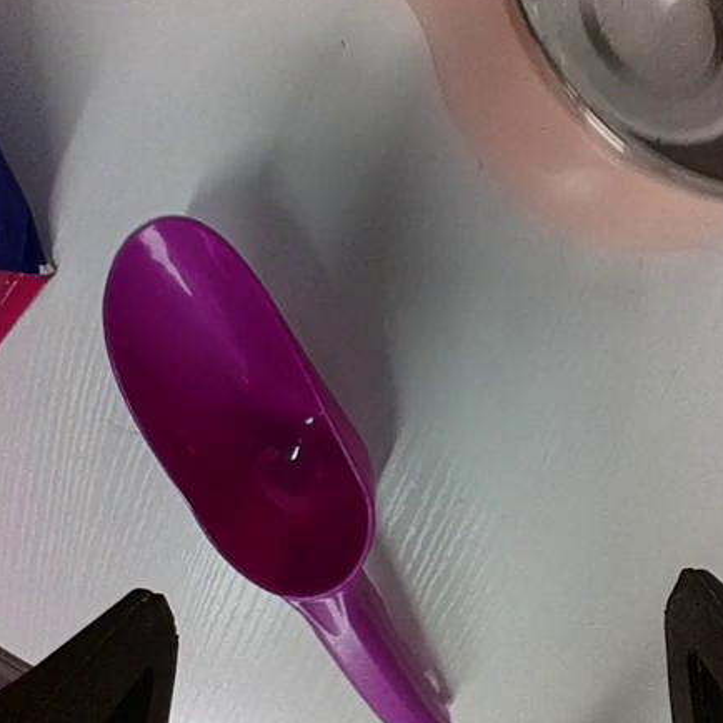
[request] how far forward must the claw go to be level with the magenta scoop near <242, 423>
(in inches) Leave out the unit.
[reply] 3.2
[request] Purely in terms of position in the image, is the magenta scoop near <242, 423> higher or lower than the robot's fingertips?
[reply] higher
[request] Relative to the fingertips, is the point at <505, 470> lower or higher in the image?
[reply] higher
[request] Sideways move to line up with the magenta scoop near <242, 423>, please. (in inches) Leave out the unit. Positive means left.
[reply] +2.0
